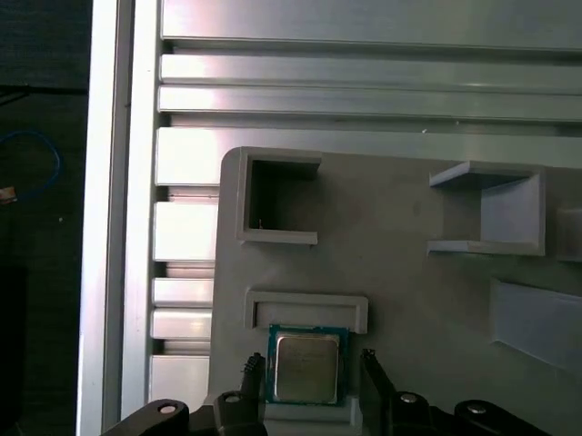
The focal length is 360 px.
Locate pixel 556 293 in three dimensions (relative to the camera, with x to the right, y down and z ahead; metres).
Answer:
(0.110, 0.030, 0.147)

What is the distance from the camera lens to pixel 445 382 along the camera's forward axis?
182 mm

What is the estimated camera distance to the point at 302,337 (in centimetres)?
16.7

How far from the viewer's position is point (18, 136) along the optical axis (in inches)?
41.43

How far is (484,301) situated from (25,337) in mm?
1229

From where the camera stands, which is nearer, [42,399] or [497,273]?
[497,273]

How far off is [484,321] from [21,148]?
50.26 inches

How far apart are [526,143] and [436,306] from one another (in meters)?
0.10

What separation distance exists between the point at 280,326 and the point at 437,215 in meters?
0.10

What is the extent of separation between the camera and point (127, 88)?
7.58 inches

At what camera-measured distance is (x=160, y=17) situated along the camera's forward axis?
19.4 centimetres

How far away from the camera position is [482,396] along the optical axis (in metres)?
0.18

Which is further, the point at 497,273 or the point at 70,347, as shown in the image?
the point at 70,347

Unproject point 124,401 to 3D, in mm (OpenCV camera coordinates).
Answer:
(-87, 93, 185)

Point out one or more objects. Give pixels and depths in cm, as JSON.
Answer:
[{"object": "cpu", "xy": [308, 368], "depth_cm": 16.6}]

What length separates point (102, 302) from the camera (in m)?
0.19

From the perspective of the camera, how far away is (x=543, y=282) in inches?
7.29
